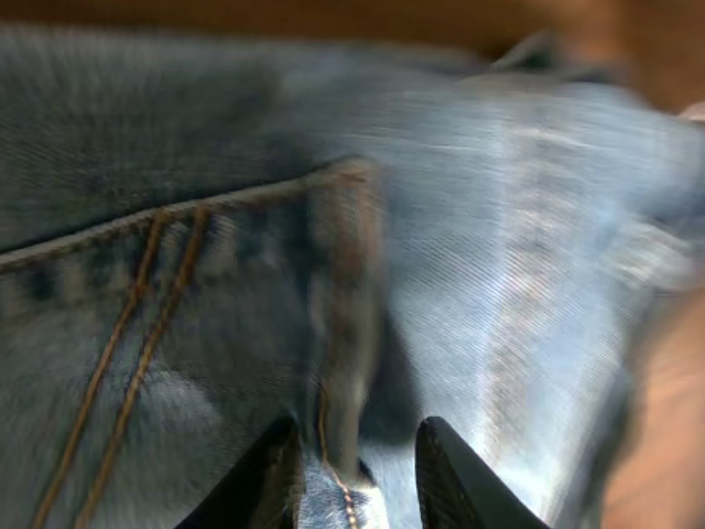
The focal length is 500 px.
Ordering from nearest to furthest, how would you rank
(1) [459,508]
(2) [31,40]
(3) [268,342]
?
(1) [459,508] → (2) [31,40] → (3) [268,342]

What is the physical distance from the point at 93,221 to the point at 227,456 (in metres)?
0.063

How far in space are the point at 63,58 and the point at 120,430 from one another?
79 millimetres

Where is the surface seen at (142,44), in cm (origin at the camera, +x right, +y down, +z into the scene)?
(-4.4, -4.5, 10.3)

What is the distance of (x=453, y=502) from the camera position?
0.064 metres

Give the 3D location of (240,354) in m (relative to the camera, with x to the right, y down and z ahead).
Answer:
(-0.027, 0.022, 0.120)

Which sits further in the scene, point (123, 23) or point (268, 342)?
point (268, 342)

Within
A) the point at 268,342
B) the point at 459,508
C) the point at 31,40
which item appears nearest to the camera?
the point at 459,508

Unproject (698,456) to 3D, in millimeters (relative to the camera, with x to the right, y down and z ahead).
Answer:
(243, 135, 339)

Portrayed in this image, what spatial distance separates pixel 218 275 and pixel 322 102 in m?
0.049

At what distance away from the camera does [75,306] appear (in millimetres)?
105

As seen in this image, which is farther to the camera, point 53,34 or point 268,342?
point 268,342

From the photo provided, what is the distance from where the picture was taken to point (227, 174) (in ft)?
0.371

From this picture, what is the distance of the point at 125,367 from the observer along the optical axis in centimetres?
11.1

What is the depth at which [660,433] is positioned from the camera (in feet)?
0.968

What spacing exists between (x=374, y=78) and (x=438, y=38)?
0.100 feet

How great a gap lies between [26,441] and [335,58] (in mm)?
111

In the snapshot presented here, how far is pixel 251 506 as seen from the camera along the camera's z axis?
0.062m

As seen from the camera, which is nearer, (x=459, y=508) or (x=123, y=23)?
(x=459, y=508)

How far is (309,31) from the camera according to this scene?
122 mm

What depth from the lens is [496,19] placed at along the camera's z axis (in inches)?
5.94

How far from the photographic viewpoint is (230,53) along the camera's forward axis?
11.0 cm

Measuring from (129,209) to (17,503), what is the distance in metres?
0.066
